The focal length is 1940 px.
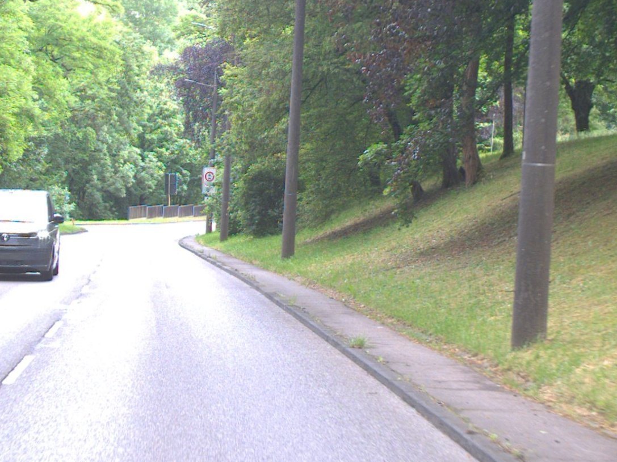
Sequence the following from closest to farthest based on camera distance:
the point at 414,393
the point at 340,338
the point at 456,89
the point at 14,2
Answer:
the point at 414,393 < the point at 340,338 < the point at 456,89 < the point at 14,2

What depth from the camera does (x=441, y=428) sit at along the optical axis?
13.8 m

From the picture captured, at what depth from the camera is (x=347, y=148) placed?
58594 mm

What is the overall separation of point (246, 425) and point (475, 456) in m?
2.23

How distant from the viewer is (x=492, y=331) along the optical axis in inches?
855

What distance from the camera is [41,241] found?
39973mm

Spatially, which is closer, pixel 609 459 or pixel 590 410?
pixel 609 459

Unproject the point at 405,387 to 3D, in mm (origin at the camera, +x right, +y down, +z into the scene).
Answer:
(835, 1341, 16810)

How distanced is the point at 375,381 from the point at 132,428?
449 centimetres

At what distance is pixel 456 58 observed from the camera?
41526 millimetres

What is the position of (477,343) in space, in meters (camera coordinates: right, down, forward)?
(1.80, 1.20, 20.91)

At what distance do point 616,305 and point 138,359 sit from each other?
5.37 metres

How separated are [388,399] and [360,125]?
42949 mm

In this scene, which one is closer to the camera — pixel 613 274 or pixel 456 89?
pixel 613 274

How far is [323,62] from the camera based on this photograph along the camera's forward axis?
5188cm

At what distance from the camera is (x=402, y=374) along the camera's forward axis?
17.5 metres

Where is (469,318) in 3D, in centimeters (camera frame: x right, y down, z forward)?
(192, 104, 2342)

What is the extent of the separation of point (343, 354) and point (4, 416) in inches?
275

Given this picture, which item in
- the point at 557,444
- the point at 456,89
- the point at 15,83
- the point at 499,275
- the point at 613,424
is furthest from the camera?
the point at 15,83

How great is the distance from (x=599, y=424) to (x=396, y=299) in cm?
1552

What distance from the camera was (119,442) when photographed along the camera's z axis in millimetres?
12574

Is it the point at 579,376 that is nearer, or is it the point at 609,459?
the point at 609,459

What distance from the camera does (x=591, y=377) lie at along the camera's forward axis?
16.1 m
